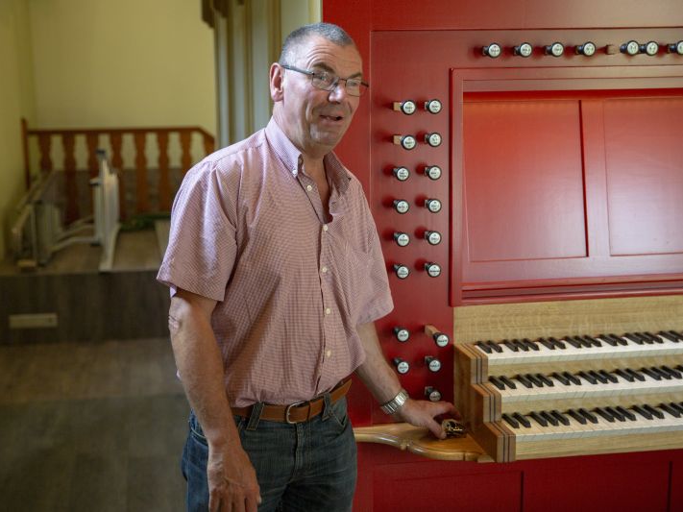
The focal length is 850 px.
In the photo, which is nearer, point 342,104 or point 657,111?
point 342,104

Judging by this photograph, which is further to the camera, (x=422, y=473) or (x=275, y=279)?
(x=422, y=473)

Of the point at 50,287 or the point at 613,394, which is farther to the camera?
the point at 50,287

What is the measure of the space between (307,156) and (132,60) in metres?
8.65

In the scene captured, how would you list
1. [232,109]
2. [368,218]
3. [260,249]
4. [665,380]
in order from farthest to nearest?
[232,109], [665,380], [368,218], [260,249]

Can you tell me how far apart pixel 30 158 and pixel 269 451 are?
8009 millimetres

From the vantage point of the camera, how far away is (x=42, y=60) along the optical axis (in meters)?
9.68

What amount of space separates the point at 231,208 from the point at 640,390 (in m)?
1.39

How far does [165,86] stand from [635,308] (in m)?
8.27

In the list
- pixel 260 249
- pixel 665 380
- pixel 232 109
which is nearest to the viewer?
pixel 260 249

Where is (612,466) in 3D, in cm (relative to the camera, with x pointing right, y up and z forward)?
(90, -70, 282)

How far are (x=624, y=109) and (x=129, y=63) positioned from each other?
8175mm

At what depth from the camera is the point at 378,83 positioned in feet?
8.17

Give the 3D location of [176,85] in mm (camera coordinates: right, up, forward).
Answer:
(-1975, 2044, 10089)

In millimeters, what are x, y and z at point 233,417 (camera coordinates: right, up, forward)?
(-236, -353, 1848)

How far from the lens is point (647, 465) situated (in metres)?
2.84

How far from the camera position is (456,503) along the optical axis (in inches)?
109

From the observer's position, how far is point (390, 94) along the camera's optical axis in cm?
250

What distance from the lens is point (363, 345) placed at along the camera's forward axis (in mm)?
2221

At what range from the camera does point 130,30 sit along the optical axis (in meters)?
9.91

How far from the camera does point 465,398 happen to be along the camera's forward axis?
2575mm

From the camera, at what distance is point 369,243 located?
7.01 feet

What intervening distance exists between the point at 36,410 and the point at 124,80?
6096 millimetres
